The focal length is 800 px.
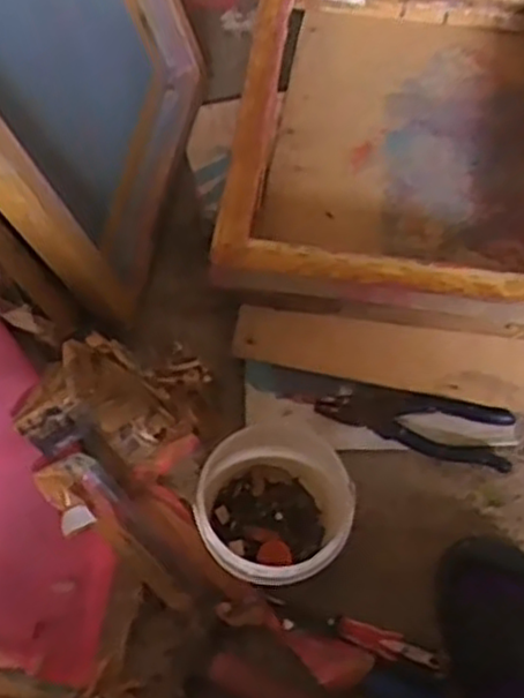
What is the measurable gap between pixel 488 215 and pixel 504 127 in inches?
3.78

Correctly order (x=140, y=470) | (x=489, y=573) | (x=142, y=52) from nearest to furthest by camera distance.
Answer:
(x=489, y=573)
(x=140, y=470)
(x=142, y=52)

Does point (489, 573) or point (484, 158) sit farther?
point (484, 158)

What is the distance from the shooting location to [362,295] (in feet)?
2.552

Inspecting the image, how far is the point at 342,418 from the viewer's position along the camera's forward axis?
0.786 metres

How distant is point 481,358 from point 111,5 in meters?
0.501

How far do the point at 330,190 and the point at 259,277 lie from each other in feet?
0.692

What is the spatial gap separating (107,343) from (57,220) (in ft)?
0.388

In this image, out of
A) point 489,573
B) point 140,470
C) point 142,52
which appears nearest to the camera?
point 489,573

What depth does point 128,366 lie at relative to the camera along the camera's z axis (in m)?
0.720

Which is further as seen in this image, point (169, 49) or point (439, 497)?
point (169, 49)

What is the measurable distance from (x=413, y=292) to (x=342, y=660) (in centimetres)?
34.3

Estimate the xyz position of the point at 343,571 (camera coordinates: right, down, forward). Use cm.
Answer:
(7.5, 20.6, 73.7)

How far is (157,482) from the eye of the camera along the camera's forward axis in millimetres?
765

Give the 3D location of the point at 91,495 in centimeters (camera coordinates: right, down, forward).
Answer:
(-15.2, 13.1, 71.0)

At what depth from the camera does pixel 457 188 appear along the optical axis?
0.901 metres

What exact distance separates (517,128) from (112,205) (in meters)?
0.438

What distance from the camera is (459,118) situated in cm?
90.7

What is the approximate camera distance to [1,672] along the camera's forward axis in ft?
2.245

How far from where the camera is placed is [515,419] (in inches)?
31.21

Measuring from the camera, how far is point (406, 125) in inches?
36.83

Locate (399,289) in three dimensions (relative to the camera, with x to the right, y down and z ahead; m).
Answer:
(0.132, -0.057, 0.767)

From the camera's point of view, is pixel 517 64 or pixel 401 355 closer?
pixel 401 355
